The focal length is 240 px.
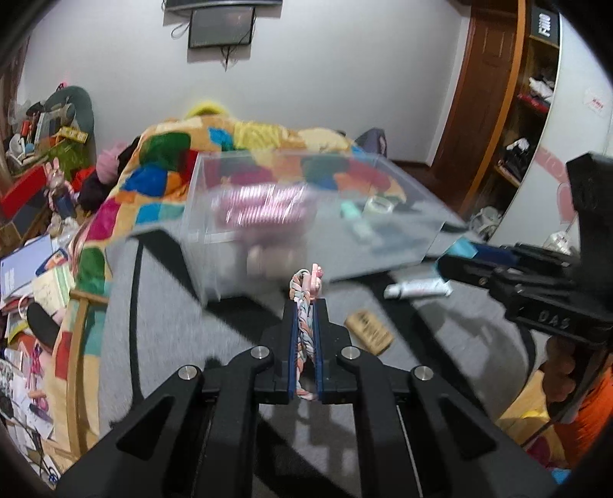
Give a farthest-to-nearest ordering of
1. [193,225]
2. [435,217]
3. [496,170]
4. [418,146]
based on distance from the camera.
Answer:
[418,146]
[496,170]
[435,217]
[193,225]

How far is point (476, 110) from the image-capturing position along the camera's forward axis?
4.732 ft

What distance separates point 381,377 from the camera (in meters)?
0.06

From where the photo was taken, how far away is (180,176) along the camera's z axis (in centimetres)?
56.4

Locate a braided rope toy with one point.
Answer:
[305, 326]

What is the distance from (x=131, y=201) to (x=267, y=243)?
0.50 m

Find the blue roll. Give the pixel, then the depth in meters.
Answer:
(462, 247), 0.150 meters

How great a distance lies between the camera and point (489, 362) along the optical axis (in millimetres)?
165

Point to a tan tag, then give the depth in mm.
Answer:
(370, 331), 178 mm

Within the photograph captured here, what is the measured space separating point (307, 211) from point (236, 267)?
0.07 meters

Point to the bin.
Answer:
(199,199)

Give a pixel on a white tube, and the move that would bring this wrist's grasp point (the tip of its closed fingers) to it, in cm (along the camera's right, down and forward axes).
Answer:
(416, 289), offset (11.1, 0.7, 8.6)

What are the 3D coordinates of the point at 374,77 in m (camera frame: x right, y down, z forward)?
(0.542, -1.360, 1.457)

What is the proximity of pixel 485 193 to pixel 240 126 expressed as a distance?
1.52 m

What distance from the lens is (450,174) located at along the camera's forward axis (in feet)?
6.42

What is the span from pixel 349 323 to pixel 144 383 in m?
0.17

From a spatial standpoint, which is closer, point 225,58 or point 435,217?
point 435,217

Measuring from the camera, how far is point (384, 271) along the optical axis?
0.24 m

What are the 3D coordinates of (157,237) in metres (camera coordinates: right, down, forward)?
(-0.174, -0.012, 0.235)

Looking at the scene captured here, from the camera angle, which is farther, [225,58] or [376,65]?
[376,65]

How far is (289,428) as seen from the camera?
12.4cm

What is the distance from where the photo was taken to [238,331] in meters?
0.17
